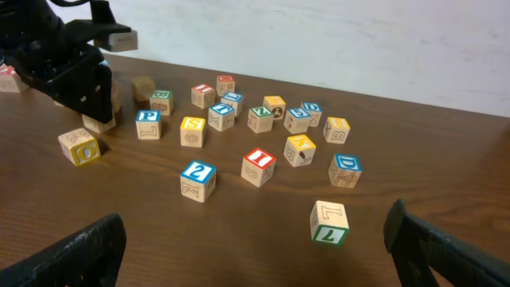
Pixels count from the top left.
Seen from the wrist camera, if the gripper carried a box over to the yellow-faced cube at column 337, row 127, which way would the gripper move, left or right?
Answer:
right
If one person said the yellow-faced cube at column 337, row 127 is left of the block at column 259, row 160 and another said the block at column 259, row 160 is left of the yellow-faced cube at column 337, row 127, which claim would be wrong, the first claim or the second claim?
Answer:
the first claim
